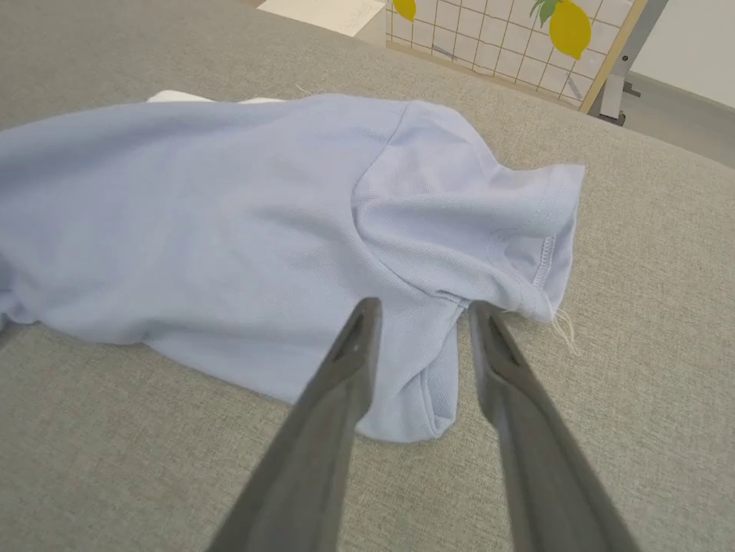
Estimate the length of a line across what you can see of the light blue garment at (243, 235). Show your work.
Real size ≈ 15.2 cm
Edge pixels: (225, 379), (260, 104)
Size in the image = √((260 - 225)² + (379 - 104)²) = 277 px
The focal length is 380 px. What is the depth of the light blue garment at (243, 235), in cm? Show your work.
Distance = focal length × real size / size in the image = 380 × 15.2 / 277 = 20.9 cm
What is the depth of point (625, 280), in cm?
24.2
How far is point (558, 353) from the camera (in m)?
0.213
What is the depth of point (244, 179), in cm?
20.3
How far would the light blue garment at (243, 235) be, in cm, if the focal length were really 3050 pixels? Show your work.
Distance = focal length × real size / size in the image = 3050 × 15.2 / 277 = 167.4 cm
